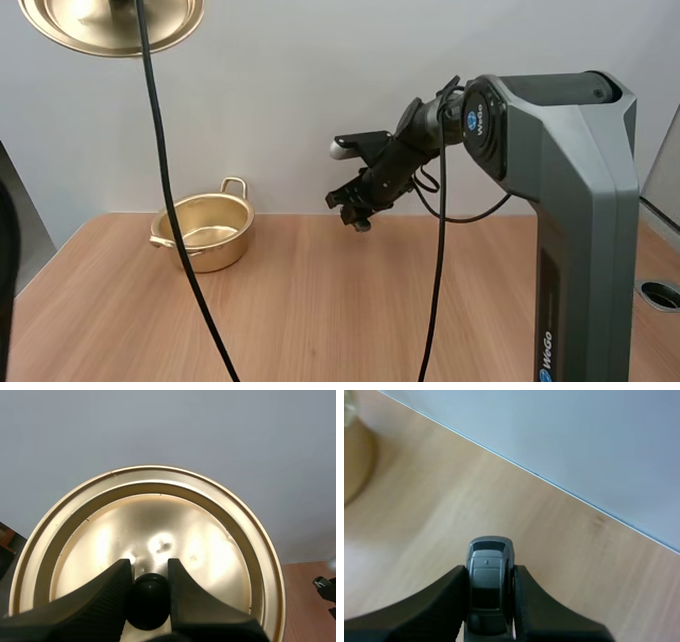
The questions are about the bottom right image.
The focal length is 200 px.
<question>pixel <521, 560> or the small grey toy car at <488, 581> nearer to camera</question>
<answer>small grey toy car at <488, 581></answer>
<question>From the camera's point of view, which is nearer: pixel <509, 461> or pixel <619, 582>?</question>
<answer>pixel <619, 582></answer>
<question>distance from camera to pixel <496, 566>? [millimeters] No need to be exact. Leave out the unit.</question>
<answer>103</answer>
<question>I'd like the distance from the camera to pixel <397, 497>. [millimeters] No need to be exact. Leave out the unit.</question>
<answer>211</answer>
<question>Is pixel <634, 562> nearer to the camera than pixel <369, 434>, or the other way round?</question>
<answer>pixel <634, 562></answer>
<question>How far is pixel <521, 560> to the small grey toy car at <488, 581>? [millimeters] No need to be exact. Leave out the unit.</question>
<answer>77</answer>
